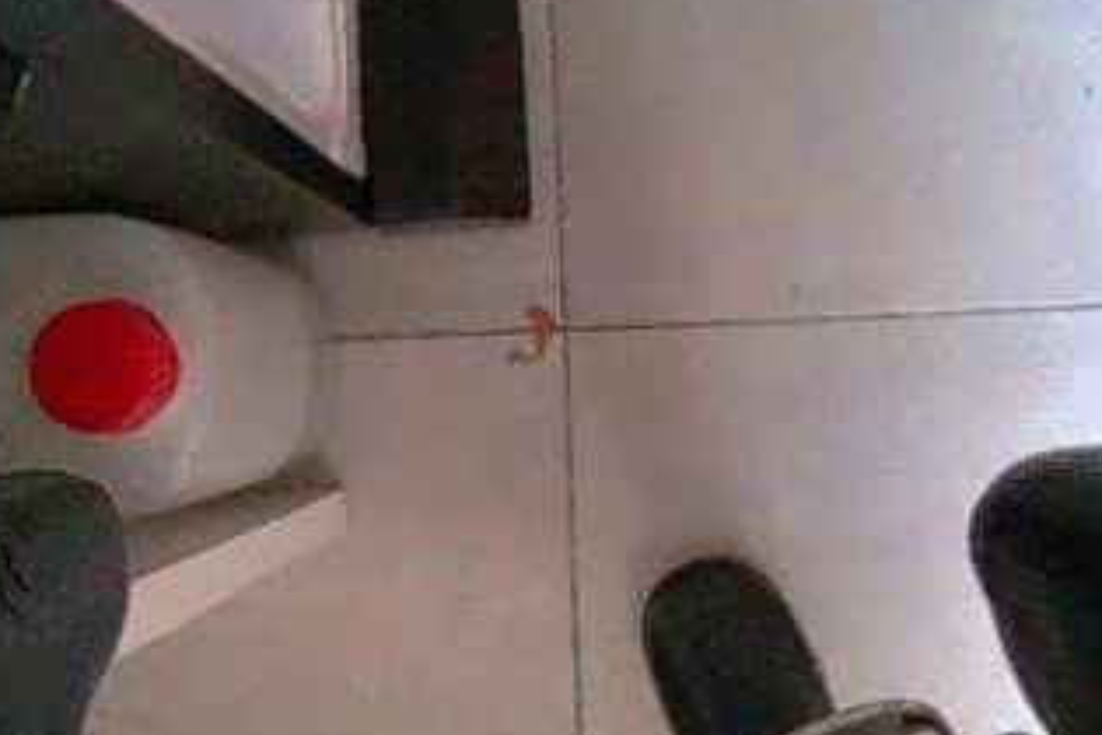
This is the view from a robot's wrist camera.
Prompt: Tell me the width of the red cap in the real world. Measure in inches. Format: JSON
Response: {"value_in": 1.9}

Prompt: Compute the depth of the red cap in camera coordinates. Measure in inches. Format: JSON
Response: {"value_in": 18.1}

